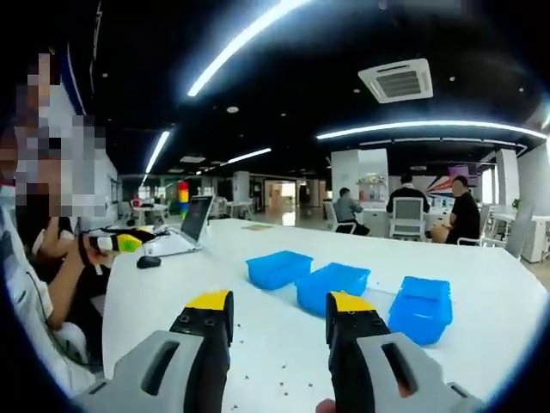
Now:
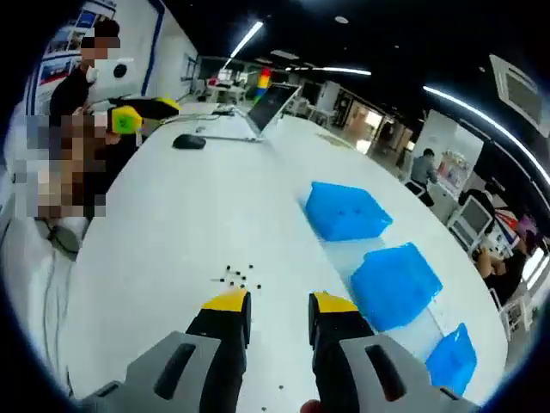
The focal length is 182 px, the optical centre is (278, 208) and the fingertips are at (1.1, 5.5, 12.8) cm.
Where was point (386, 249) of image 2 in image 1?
[310, 274]
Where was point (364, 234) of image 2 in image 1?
[296, 275]
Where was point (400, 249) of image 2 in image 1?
[323, 270]
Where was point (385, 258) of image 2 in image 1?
[312, 279]
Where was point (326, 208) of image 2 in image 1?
[262, 272]
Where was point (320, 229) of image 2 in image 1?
[264, 286]
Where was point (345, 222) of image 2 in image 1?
[275, 272]
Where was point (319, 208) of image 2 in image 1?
[257, 275]
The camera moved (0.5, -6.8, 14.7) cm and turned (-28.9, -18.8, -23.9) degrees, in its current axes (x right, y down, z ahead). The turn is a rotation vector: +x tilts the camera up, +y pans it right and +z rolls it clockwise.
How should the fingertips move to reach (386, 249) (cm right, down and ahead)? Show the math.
Match in image 1: (310, 274)
Lens distortion: large, but it has little effect on this depth
Without the rotation = (310, 274) rotated by (28.9, 18.8, 23.9) degrees = (360, 203)
Parallax in y = 203 - 249 = -46 px
Pixels from centre = 203 - 208 = -5 px
Depth = (focal length × move down - pixels from centre × move ahead) / parallax = (182 × (-6.8) - (-5) × 14.7) / (-46) = (-1237.6 - (-73.5)) / (-46) = -1164.1 / (-46) = 25.3 cm
Right of the camera ≈ 17.4 cm
Down from the camera ≈ 6.8 cm
Offset = (right, down, depth) - fingertips = (17.4, 6.8, 25.3) - (1.1, 5.5, 12.8) = (16.3, 1.3, 12.5) cm
If I closed now, would that point be between the fingertips? no
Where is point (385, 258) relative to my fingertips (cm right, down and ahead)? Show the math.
Match in image 1: (312, 279)
Lens distortion: large, but it has little effect on this depth
Without the rotation = (312, 279) rotated by (28.9, 18.8, 23.9) degrees = (359, 208)
Parallax in y = 208 - 258 = -50 px
Pixels from centre = 208 - 208 = 0 px
Depth = (focal length × move down - pixels from centre × move ahead) / parallax = (182 × (-6.8) - 0 × 14.7) / (-50) = (-1237.6 - 0) / (-50) = -1237.6 / (-50) = 24.8 cm
Right of the camera ≈ 17.1 cm
Down from the camera ≈ 8.1 cm
Offset = (right, down, depth) - fingertips = (17.1, 8.1, 24.8) - (1.1, 5.5, 12.8) = (16.0, 2.6, 12.0) cm
If I closed now, would that point be between the fingertips? no
